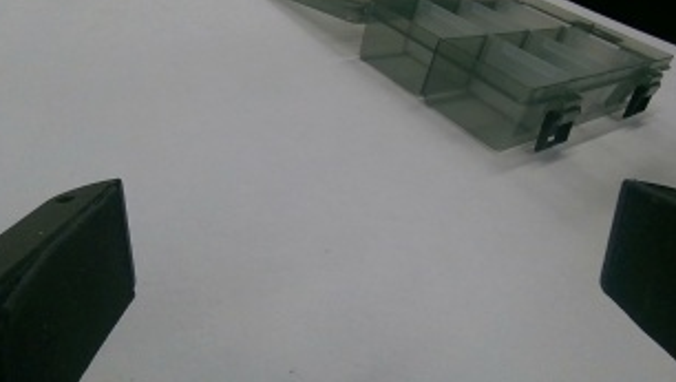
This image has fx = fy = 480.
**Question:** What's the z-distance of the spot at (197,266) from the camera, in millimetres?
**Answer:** 167 mm.

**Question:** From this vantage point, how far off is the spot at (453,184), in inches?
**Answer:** 9.6 in.

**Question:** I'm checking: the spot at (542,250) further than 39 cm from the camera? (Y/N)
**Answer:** N.

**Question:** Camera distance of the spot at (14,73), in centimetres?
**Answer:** 23.3 cm.

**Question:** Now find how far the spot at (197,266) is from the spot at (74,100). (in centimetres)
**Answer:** 12.2 cm.

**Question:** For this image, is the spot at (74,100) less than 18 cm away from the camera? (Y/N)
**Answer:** N.

